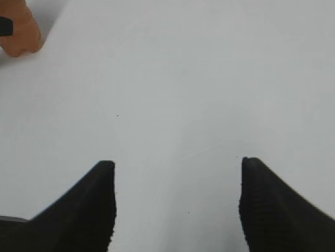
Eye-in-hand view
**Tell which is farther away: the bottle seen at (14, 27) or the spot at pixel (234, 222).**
bottle seen at (14, 27)

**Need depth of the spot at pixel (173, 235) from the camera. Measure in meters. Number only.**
0.322

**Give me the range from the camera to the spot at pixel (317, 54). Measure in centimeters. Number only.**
46.9

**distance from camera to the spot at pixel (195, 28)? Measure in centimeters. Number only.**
50.5

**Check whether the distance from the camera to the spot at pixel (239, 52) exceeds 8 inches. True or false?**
True

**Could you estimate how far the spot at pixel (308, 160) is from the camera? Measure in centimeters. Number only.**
36.8

